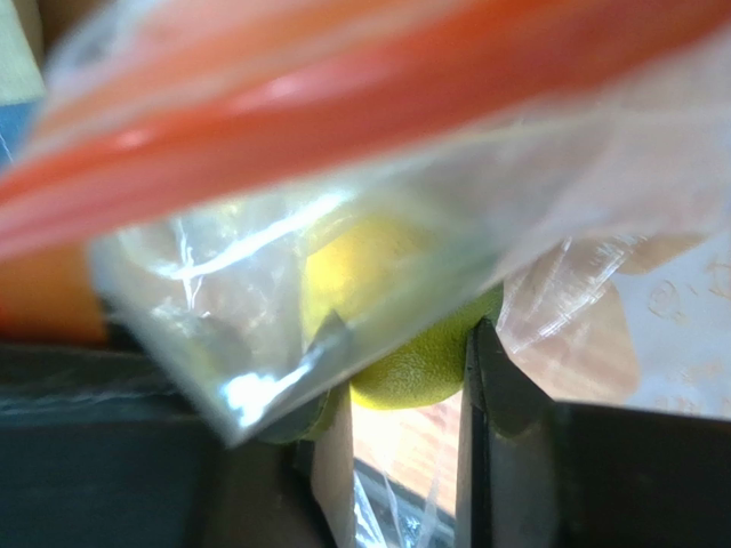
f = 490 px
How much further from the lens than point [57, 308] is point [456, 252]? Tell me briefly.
The gap is 8.0 cm.

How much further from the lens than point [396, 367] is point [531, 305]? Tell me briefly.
The gap is 4.4 cm.

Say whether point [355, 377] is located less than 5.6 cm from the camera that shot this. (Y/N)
N.

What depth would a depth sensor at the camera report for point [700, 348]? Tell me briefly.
Around 15.0 cm.

